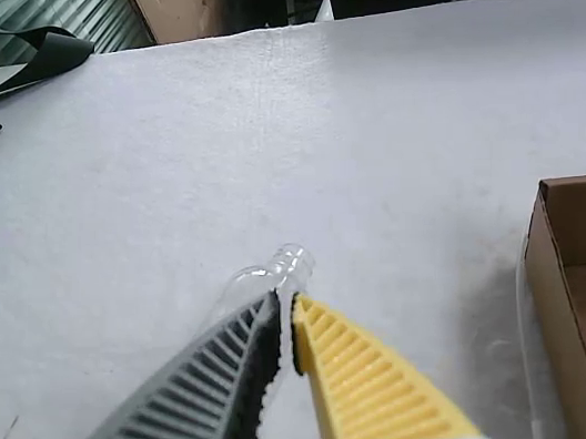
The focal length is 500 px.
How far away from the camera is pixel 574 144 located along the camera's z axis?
285 mm

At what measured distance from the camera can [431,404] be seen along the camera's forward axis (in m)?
0.092

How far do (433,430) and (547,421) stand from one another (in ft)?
0.425

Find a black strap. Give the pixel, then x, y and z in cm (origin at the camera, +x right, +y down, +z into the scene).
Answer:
[54, 54], at (-22.9, -15.9, 49.3)

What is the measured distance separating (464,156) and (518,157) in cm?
3.0

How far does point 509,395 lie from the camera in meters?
0.196

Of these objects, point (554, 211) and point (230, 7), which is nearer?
point (554, 211)

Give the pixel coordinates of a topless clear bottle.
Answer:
[273,272]

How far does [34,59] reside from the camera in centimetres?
49.0

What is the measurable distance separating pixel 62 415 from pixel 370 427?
0.189m

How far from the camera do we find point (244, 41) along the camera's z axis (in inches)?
17.73

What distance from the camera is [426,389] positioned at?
3.78 inches

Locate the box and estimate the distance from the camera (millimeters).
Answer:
(578, 279), 223 millimeters

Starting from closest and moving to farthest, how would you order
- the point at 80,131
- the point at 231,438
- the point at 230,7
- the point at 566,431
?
the point at 231,438 < the point at 566,431 < the point at 80,131 < the point at 230,7

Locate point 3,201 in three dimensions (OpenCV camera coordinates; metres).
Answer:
(-0.199, -0.013, 0.354)

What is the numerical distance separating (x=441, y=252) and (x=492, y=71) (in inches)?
6.63

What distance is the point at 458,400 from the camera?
19.8cm

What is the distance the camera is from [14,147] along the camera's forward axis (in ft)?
1.324

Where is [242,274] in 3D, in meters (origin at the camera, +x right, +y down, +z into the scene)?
(-0.026, 0.029, 0.264)

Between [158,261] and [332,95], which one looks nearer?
[158,261]
